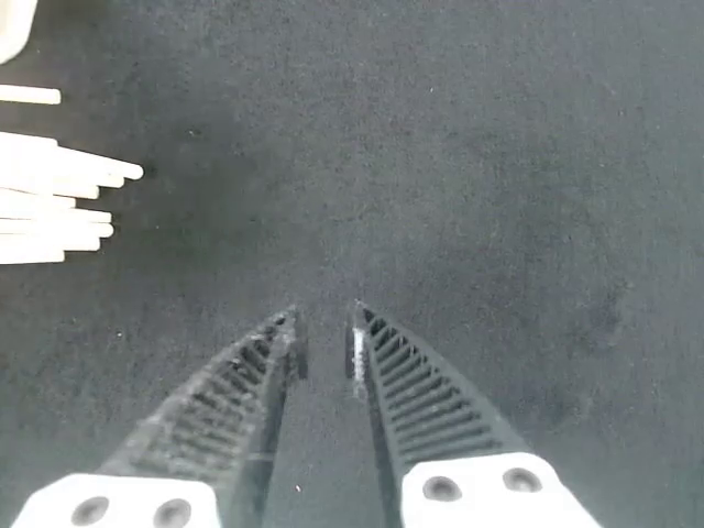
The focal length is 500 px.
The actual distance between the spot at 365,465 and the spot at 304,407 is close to 3.6 cm.
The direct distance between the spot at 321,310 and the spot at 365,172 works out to 6.6 cm.
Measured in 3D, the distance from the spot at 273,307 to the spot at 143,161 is 8.0 cm.
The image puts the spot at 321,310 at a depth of 21.5 cm.
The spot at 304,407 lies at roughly 20.8 cm from the camera.
